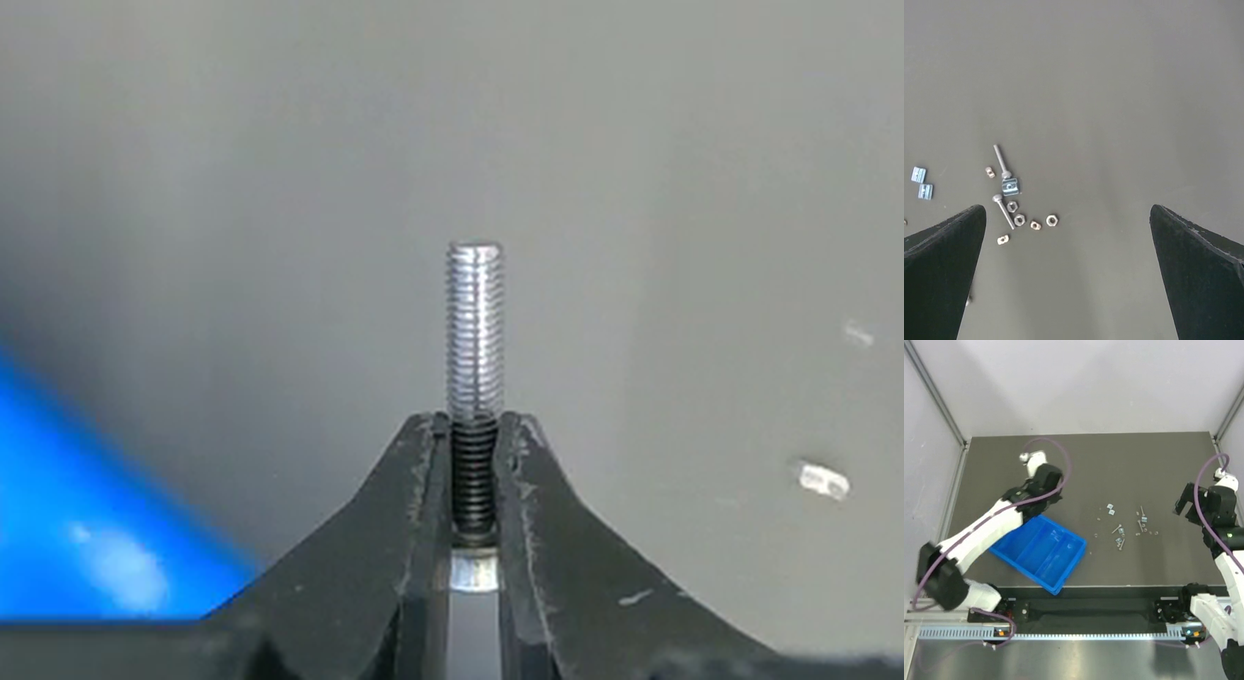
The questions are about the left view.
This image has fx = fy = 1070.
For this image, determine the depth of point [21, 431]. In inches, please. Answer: Roughly 8.9 inches from the viewpoint.
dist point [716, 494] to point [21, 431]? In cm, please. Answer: Best guess: 21.2 centimeters.
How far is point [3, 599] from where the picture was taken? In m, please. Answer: 0.292 meters.
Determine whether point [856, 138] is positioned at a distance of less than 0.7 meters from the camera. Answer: yes
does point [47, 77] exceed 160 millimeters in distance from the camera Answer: yes
